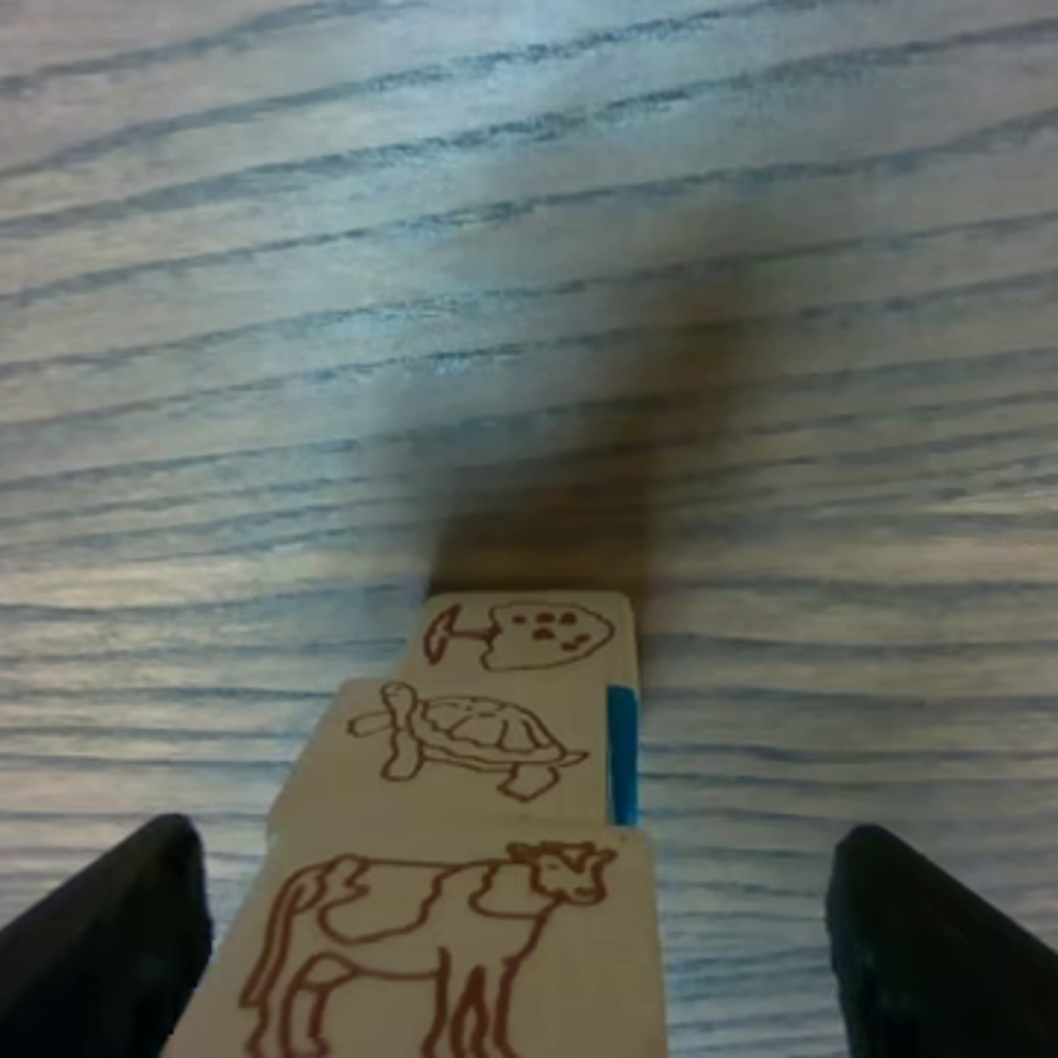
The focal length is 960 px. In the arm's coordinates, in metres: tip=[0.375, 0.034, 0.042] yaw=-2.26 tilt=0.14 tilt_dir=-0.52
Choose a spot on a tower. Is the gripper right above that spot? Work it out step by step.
Tower: pixel (489, 733)
Where the gripper would land: (549, 665)
Gap right in the picture ~ -0.006 m
Gap up in the picture ~ 0.012 m, ignoring height (the point only appears below the landing spot because of the viewpoint)
Picture right, in the arm's axes = (cos(yaw), sin(yaw)) = (cos(-2.26), sin(-2.26)) = (-0.636, -0.772)
Picture up, in the arm's axes = (-sin(yaw), cos(yaw)) = (0.772, -0.636)
Move = gap right * picture right + gap up * picture up = -0.006 * (-0.636, -0.772) + 0.012 * (0.772, -0.636) = (0.013, -0.003) m
Goal = tip + move = (0.375, 0.034) + (0.013, -0.003) = (0.388, 0.031) m
Length of the move = sqrt(0.013**2 + (-0.003)**2) = 0.013 m
Lined up (within 0.02 m)? 0.013 < 0.02, so yes
